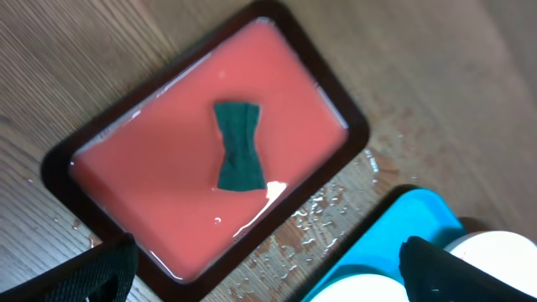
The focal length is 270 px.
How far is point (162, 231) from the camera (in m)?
0.276
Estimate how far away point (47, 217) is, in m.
0.257
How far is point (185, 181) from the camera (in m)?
0.281
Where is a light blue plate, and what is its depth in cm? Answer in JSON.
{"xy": [418, 216], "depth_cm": 35.6}
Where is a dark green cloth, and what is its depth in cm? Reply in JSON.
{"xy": [241, 179], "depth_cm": 27.7}
